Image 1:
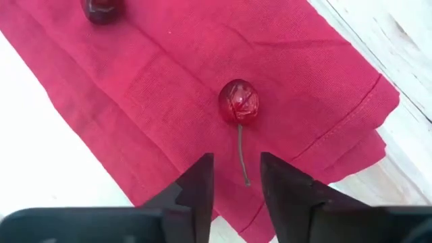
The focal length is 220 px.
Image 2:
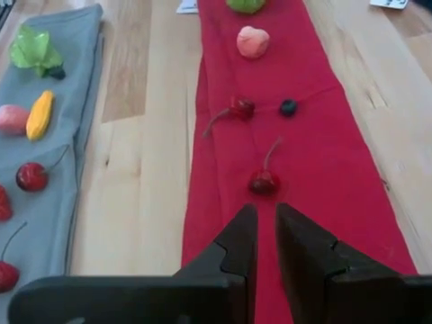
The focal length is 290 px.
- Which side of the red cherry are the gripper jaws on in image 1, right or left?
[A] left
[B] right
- [B] right
